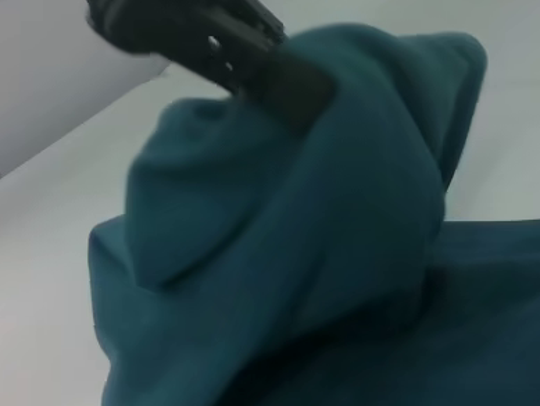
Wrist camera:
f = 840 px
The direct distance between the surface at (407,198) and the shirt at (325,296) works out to 57 millimetres.
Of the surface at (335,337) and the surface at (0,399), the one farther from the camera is the surface at (0,399).
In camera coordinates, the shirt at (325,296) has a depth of 374 millimetres.
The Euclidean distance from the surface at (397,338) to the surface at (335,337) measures 30 millimetres.
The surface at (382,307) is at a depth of 395 millimetres.
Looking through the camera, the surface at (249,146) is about 353 millimetres away.
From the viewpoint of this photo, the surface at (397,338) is 398 millimetres away.
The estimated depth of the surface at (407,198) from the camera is 367 millimetres.
